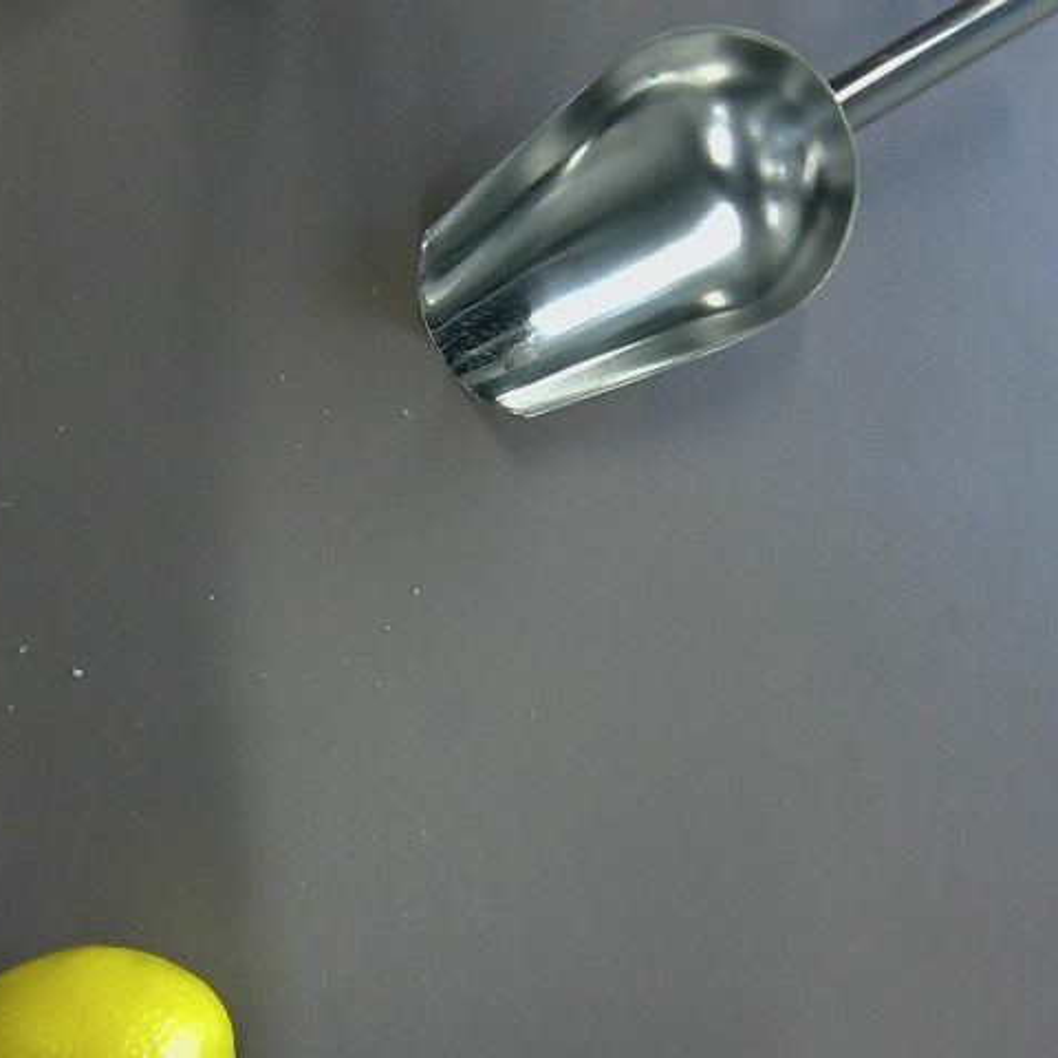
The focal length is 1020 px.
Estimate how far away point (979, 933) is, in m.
0.389
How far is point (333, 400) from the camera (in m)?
0.351
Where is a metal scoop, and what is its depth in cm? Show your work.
Position in the image: (642, 208)
Opposite edges: (646, 44), (829, 273)
Apparent size = √((829 − 646)² + (273 − 44)²) = 293 px
Actual size ≈ 9.3 cm
Distance from the camera = focal length × actual size / apparent size = 1020 × 9.3 / 293 = 32.4 cm
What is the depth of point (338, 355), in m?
0.350
